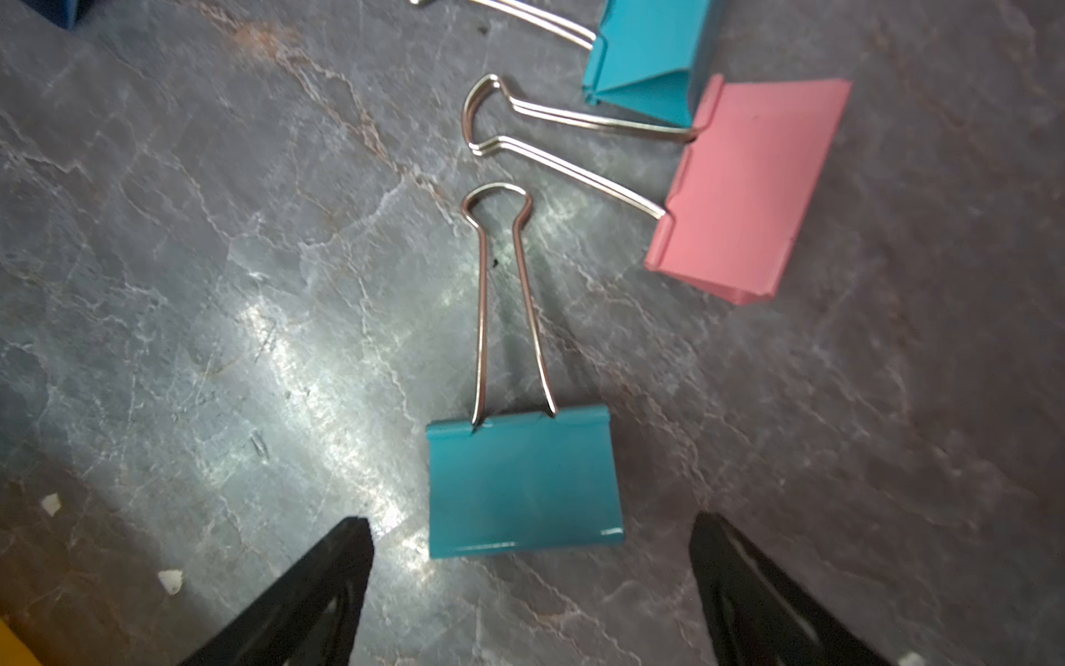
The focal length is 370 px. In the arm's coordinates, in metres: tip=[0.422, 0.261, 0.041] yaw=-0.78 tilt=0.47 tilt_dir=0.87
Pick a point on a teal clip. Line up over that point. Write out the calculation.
Teal clip: pixel (523, 461)
Going straight down, the gripper lands at: (528, 535)
Gap right in the picture ≈ -0.001 m
Gap up in the picture ≈ 0.017 m
Picture right, in the arm's axes = (cos(yaw), sin(yaw)) = (cos(-0.78), sin(-0.78)) = (0.711, -0.703)
Picture up, in the arm's axes = (-sin(yaw), cos(yaw)) = (0.703, 0.711)
Move = gap right × picture right + gap up × picture up = -0.001 × (0.711, -0.703) + 0.017 × (0.703, 0.711) = (0.011, 0.013) m
New position = tip + move = (0.422, 0.261) + (0.011, 0.013) = (0.433, 0.274) m
Distance to move = √(0.011² + 0.013²) = 0.017 m
Lined up before moving (within 0.02 m)? 0.017 < 0.02, so yes
